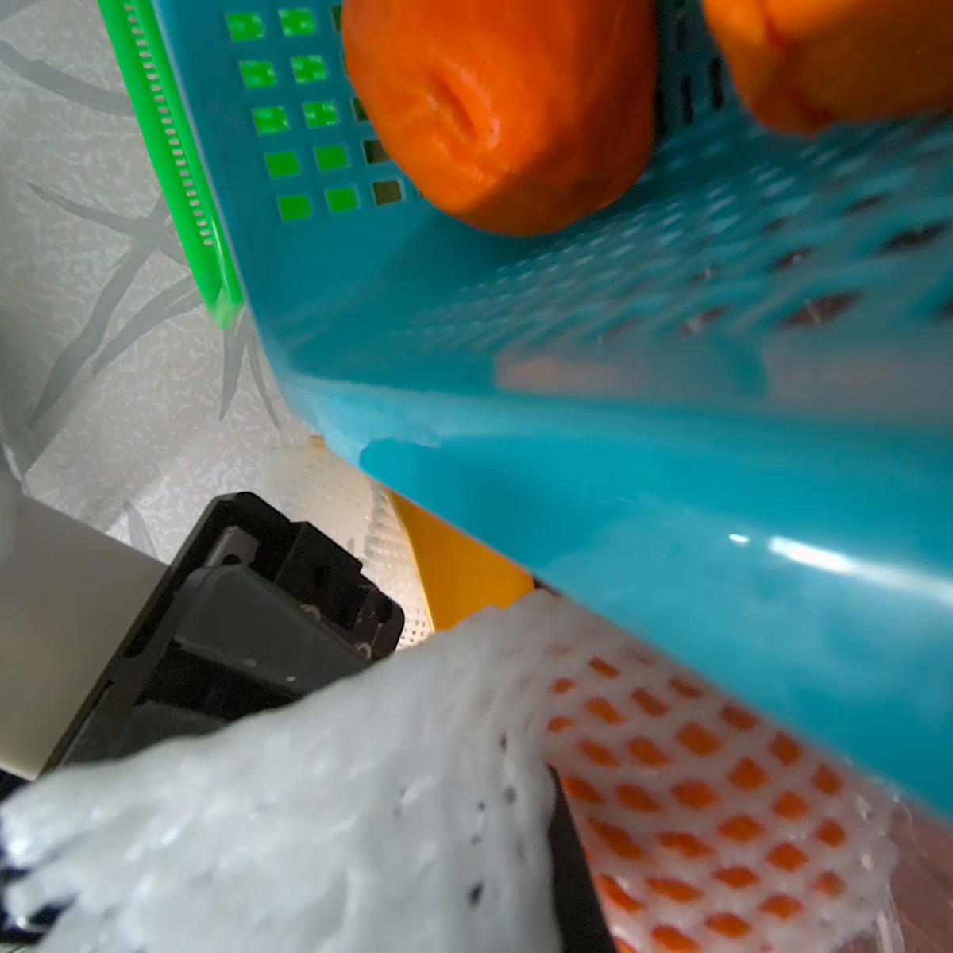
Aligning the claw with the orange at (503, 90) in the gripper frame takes 0.3 cm left and 10.5 cm up.
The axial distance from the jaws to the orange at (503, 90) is 6.4 cm.
